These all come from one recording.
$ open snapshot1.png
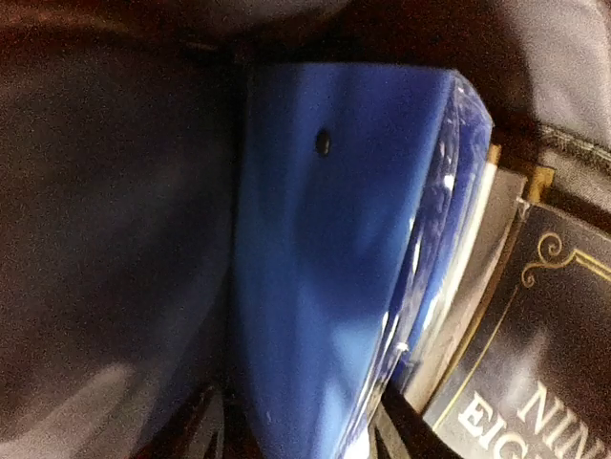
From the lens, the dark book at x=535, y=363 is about 0.080 m away.
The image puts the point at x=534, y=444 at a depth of 0.072 m.
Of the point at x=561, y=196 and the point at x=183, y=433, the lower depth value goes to the point at x=183, y=433.
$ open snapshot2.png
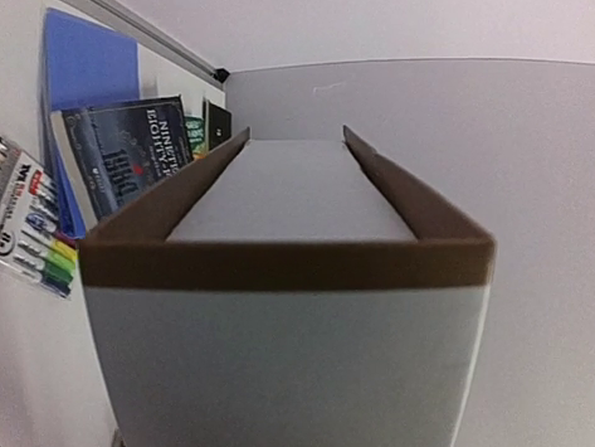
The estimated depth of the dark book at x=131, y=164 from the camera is 0.427 m.
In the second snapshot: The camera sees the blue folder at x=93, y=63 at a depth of 0.406 m.
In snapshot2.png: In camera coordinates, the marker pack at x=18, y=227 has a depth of 0.309 m.
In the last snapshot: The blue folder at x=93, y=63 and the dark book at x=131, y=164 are 0.121 m apart.
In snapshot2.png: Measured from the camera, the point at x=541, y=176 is 0.654 m away.
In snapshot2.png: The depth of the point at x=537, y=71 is 0.649 m.
